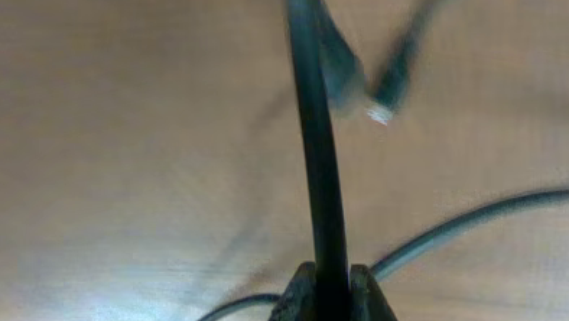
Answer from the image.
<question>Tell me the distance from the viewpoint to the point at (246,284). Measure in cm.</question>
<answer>About 29.1 centimetres.</answer>
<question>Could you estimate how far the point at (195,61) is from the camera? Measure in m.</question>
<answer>About 0.295 metres.</answer>
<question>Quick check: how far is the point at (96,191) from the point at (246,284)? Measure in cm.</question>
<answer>About 12.0 centimetres.</answer>
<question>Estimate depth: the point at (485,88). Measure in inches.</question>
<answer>About 9.3 inches.</answer>
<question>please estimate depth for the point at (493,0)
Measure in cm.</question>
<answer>About 23.1 centimetres.</answer>
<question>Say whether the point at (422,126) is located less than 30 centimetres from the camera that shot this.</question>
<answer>Yes.</answer>
